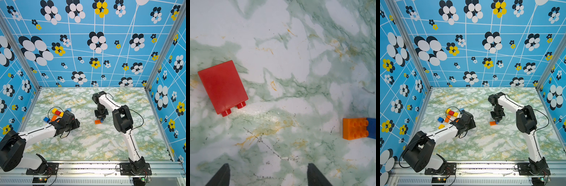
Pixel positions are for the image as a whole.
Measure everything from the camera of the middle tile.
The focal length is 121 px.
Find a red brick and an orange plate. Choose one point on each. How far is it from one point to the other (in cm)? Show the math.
Red brick: at (222, 86), depth ~ 11.1 cm
Orange plate: at (354, 131), depth ~ 19.5 cm
Difference across the image ~ 19.1 cm
Depth difference = 19.5 - 11.1 = 8.4 cm
Total distance = sqrt(difference across the image**2 + depth difference**2) = sqrt(19.1**2 + 8.4**2) = 20.9 cm
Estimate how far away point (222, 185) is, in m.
0.082
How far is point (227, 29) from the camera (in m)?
0.128
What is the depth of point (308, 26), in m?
0.173
